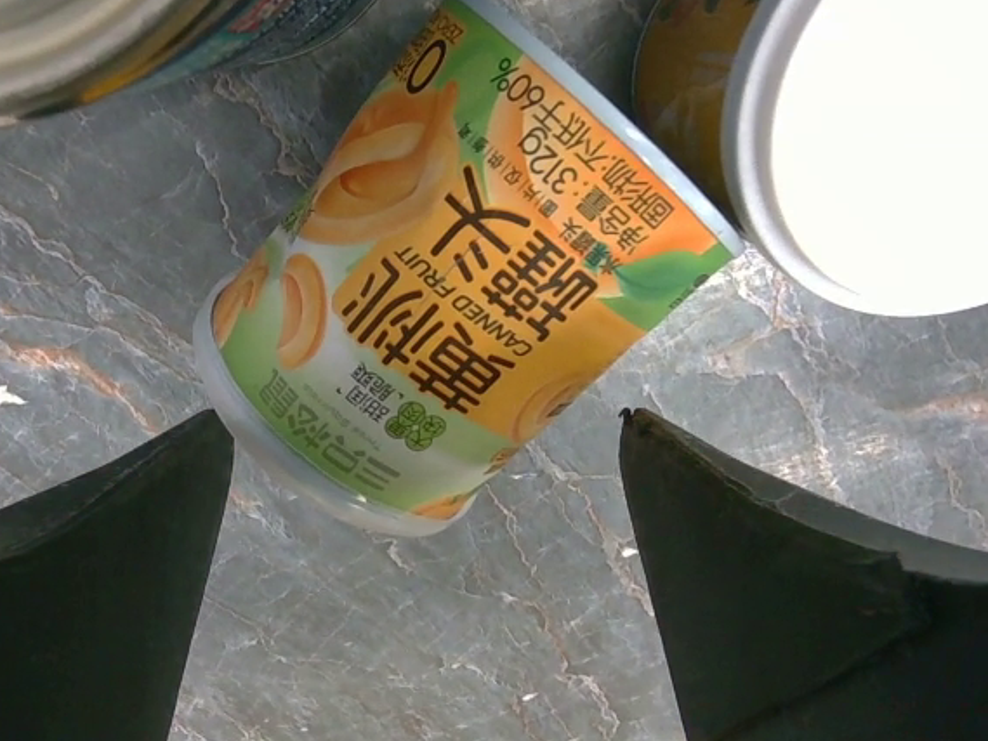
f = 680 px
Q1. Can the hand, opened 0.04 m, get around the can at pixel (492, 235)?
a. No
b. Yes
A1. a

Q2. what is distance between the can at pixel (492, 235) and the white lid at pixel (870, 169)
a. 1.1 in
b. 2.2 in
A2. b

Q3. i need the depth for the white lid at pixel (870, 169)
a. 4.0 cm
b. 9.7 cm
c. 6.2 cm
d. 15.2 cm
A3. b

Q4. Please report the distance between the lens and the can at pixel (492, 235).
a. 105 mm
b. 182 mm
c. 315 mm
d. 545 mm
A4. a

